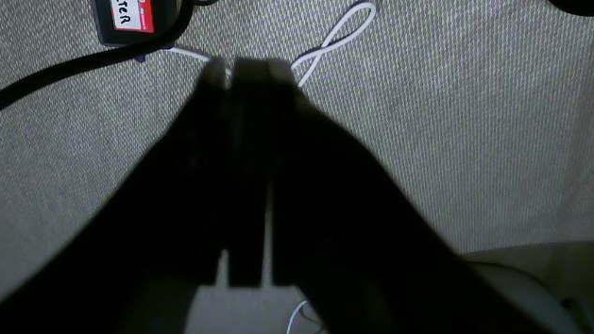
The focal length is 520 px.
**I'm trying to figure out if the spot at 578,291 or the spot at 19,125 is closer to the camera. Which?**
The spot at 19,125.

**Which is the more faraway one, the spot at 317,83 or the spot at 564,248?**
The spot at 564,248.

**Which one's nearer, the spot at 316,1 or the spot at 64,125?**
The spot at 316,1.

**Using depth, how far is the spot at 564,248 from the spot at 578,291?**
Approx. 217 millimeters.

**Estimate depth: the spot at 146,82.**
Approx. 782 millimeters.

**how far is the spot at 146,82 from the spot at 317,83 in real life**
Approx. 264 millimeters.

